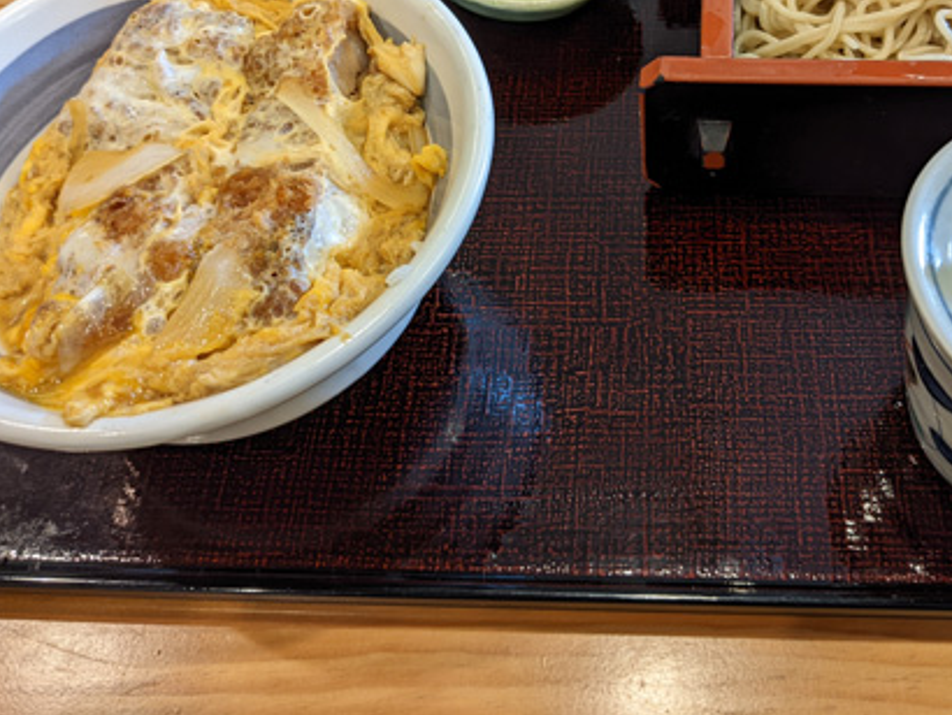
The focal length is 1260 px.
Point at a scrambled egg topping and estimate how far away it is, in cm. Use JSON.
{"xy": [210, 200], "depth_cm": 36.2}
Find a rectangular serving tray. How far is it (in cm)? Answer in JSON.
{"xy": [925, 94], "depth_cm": 38.4}
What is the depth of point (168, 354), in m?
0.337
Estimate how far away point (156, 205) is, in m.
0.357
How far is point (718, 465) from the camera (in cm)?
37.3
